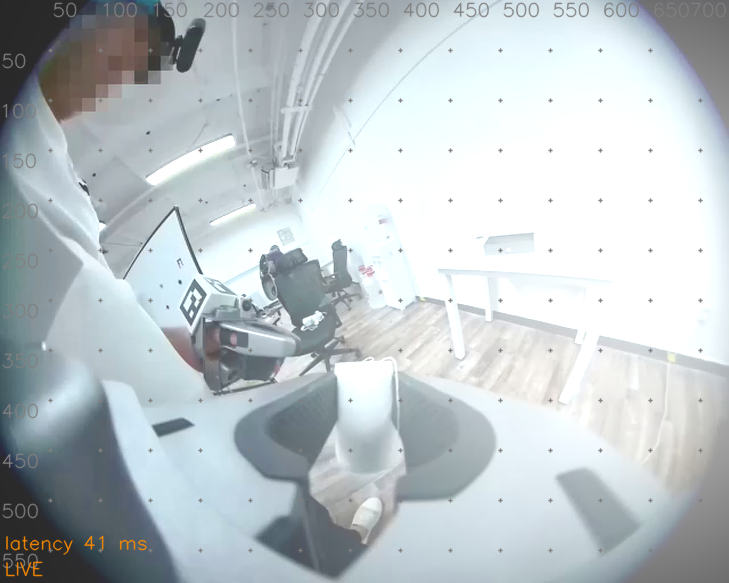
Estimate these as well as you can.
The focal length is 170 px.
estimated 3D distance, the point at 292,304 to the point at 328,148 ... 2.10 meters
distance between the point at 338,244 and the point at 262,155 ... 2.06 meters
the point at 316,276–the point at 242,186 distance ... 3.17 meters
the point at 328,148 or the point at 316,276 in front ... the point at 316,276
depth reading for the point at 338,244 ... 2.61 meters
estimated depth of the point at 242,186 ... 2.78 meters
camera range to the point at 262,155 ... 2.19 meters
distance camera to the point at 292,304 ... 1.51 meters
